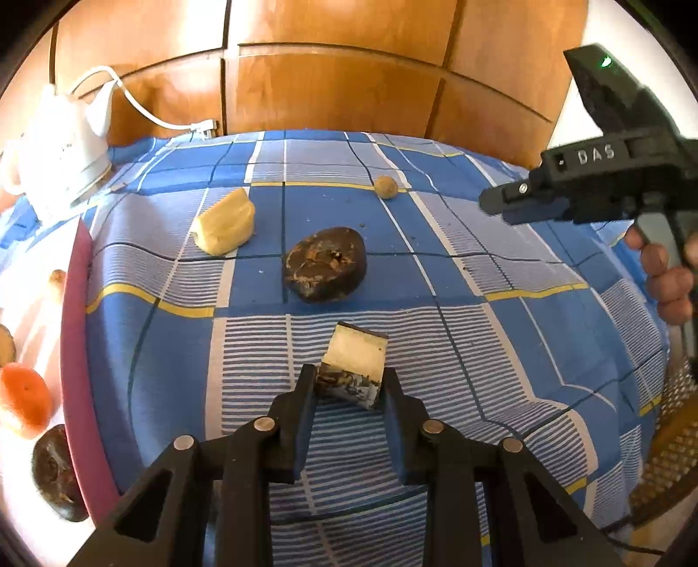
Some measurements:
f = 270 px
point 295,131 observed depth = 360 millimeters
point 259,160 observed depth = 273 millimeters
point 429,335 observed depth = 151 millimeters
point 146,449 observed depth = 72 millimeters
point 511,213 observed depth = 146 millimeters
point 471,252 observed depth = 214 millimeters
